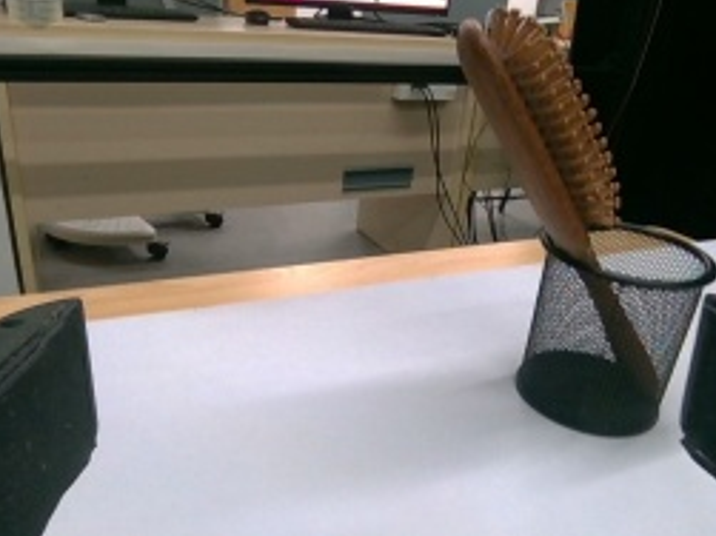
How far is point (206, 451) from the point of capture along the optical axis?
30.2 cm

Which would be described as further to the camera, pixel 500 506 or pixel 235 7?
pixel 235 7

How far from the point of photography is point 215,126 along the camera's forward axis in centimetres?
144.0

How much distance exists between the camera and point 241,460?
0.300 meters

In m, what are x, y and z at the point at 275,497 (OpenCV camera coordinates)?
(-0.038, 0.106, 0.280)

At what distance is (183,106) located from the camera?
4.545 feet

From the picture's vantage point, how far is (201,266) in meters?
1.915

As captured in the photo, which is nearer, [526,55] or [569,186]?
[526,55]

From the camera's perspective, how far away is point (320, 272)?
56.3 centimetres

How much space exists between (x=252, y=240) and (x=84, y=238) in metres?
0.557

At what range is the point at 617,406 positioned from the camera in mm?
341

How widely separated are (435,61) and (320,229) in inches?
35.09

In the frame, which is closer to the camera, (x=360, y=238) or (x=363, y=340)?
(x=363, y=340)

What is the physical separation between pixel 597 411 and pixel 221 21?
149.1cm

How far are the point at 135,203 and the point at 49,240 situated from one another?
0.740 metres

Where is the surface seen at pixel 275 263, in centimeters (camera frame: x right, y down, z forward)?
(-26.9, -1.3, 198.2)

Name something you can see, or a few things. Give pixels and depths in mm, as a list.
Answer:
- hairbrush (549, 132): 296 mm
- pen cup (614, 332): 324 mm

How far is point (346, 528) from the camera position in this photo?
0.876 ft
